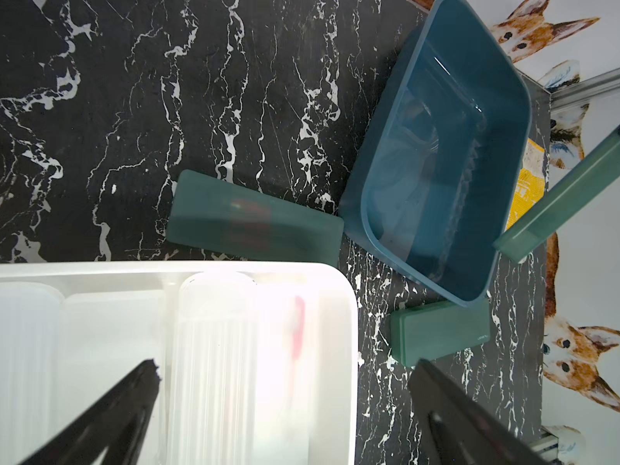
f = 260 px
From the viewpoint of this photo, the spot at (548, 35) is 52cm away.
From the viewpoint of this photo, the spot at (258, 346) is 28cm away.
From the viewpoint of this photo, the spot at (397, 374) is 41cm away.
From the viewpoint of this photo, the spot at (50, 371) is 18cm away.
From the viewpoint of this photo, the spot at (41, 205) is 20cm away.
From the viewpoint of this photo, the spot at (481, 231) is 42cm away.
